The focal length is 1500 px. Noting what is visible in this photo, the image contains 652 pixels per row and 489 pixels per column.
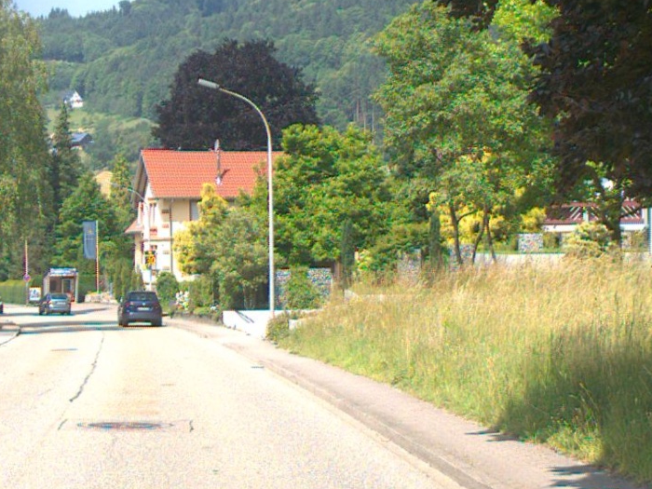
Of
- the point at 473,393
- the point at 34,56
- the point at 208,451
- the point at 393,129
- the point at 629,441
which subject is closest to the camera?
the point at 629,441

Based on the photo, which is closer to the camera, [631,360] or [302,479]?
[302,479]

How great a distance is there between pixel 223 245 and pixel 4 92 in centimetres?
1120

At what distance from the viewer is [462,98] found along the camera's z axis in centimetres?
3927

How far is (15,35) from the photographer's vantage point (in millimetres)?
67698

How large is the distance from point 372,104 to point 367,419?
25.0 m

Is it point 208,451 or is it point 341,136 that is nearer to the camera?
point 208,451

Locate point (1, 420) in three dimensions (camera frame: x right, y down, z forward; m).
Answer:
(-3.90, 2.01, 17.82)

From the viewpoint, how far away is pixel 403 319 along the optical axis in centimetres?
2641

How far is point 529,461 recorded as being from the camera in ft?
41.3

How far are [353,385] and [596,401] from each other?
379 inches

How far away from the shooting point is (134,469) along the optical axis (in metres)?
12.8

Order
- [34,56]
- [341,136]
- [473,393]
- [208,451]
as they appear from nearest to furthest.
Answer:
[208,451] < [473,393] < [34,56] < [341,136]

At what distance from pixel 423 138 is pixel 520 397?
81.5ft

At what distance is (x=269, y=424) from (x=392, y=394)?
3563 mm

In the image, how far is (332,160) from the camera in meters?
74.7

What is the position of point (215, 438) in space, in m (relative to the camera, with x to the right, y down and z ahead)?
(-1.16, 1.93, 15.60)

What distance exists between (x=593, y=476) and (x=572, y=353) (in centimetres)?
263

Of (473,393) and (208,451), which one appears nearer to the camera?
(208,451)

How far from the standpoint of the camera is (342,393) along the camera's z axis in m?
21.2

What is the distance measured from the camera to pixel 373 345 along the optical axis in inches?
1039

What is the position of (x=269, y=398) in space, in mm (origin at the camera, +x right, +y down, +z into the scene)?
(-818, 2108, 21527)

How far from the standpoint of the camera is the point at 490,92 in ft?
135
